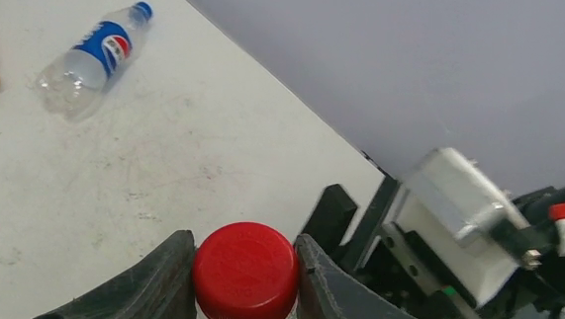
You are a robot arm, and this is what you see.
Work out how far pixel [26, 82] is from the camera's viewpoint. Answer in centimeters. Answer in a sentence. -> It's about 52.5 centimetres away.
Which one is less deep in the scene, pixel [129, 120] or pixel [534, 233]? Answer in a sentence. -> Pretty sure it's pixel [534, 233].
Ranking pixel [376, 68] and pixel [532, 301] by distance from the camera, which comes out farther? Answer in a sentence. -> It would be pixel [376, 68].
